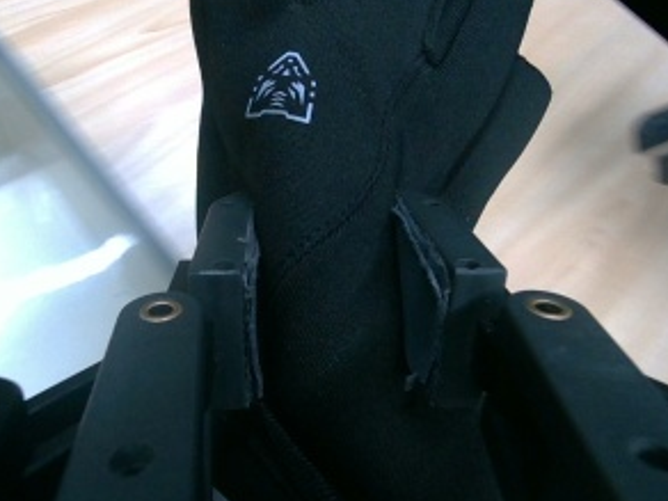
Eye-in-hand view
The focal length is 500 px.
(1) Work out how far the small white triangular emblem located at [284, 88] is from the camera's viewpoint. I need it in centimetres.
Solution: 9.1 cm
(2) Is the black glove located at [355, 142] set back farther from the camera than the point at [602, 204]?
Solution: no
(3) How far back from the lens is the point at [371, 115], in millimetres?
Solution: 95 mm
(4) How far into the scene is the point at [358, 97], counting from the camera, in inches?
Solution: 3.7 in
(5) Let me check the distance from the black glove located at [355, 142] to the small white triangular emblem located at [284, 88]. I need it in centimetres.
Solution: 1.7 cm
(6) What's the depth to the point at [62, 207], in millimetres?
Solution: 259 mm
